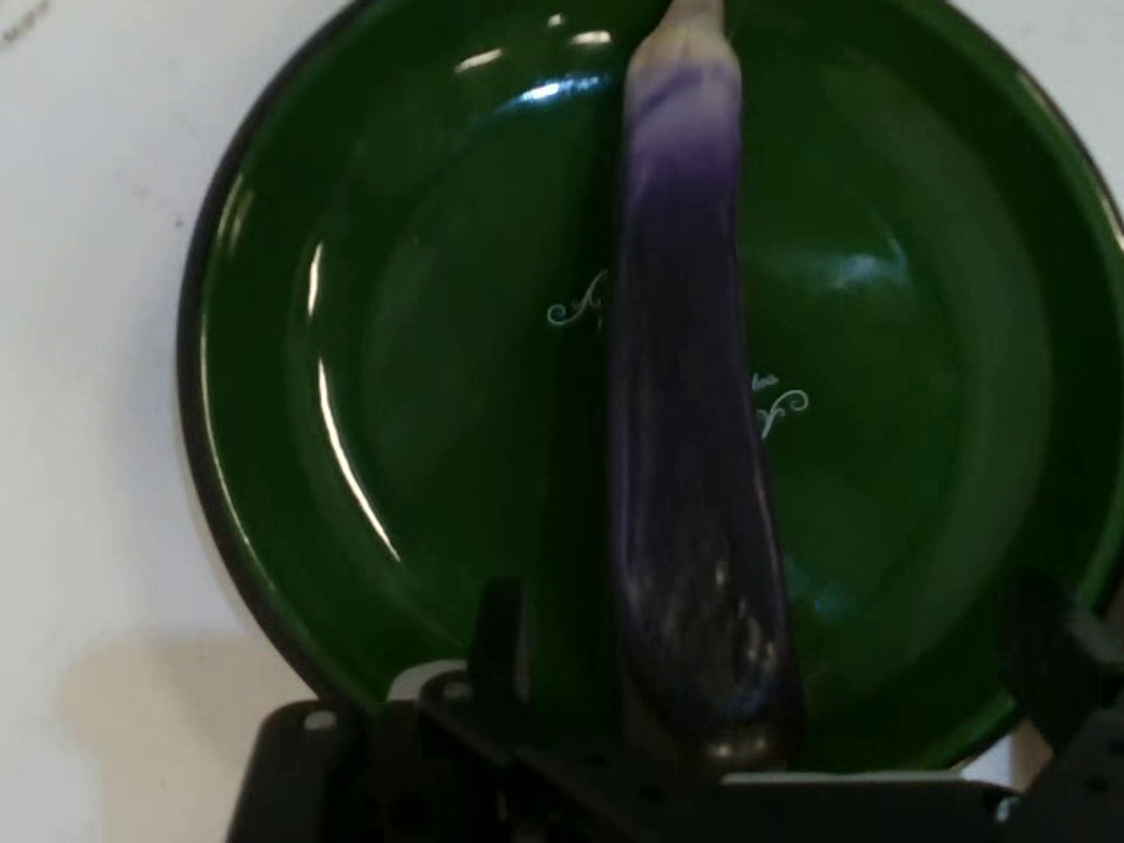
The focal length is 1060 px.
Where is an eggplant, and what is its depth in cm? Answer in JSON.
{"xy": [696, 527], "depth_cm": 21.8}
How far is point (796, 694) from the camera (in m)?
0.213
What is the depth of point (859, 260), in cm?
28.2
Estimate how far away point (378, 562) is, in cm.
25.3
